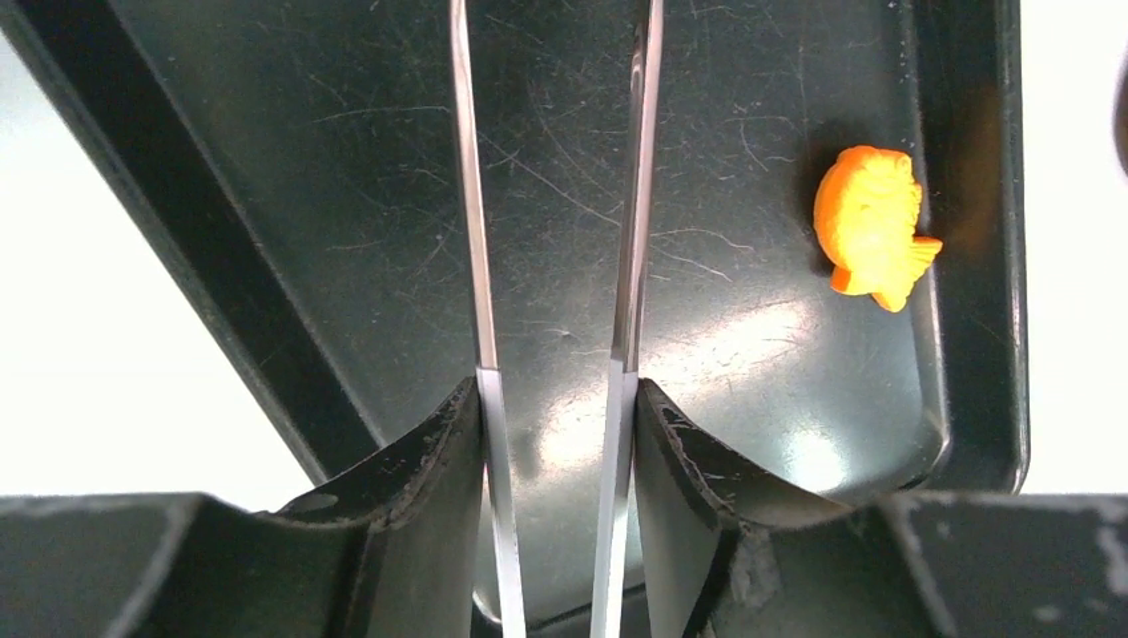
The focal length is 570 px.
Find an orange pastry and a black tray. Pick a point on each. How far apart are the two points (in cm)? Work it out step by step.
Orange pastry: at (867, 200), depth ~ 17.5 cm
Black tray: at (256, 109), depth ~ 16.3 cm
Difference across the image ~ 18.4 cm
Depth difference = 17.5 - 16.3 = 1.2 cm
Total distance = sqrt(difference across the image**2 + depth difference**2) = sqrt(18.4**2 + 1.2**2) = 18.4 cm
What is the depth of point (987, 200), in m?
0.180
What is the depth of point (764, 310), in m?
0.206
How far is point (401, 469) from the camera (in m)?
0.086
